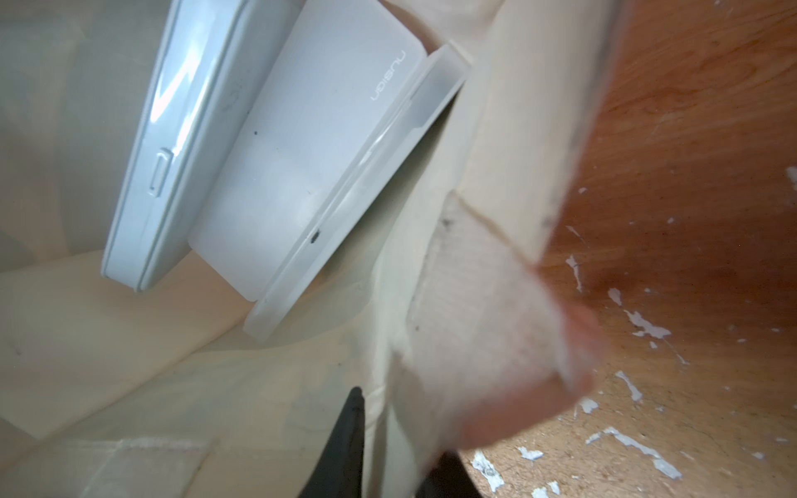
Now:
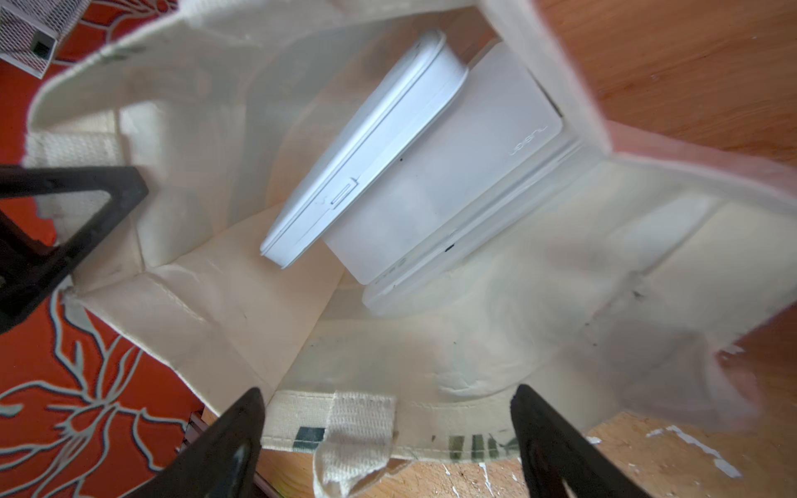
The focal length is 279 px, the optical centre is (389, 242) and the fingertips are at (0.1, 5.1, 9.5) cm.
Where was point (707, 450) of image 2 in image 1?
[645, 450]
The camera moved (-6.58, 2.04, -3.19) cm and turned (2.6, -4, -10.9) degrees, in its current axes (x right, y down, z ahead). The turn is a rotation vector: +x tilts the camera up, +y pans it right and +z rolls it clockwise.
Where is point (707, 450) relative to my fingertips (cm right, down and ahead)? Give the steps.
In image 1: (645, 450)
Lens distortion: small
Corrected for the turn = (645, 450) rotated by (-2.6, 4, 10.9) degrees = (644, 538)
Disparity in y = 538 - 450 = 88 px
Pixels from centre = 538 - 242 = 296 px
Depth = (focal length * move down - pixels from centre * move ahead) / disparity = (279 * 2.04 - 296 * (-3.19)) / 88 = (569.16 - (-944.24)) / 88 = 1513.4 / 88 = 17.2 cm
Right of the camera ≈ 19.6 cm
Down from the camera ≈ 11.9 cm
From the fingertips = (right, down, depth) - fingertips = (19.6, 11.9, 17.2) - (0.1, 5.1, 9.5) = (19.5, 6.8, 7.7) cm
Between the fingers? no
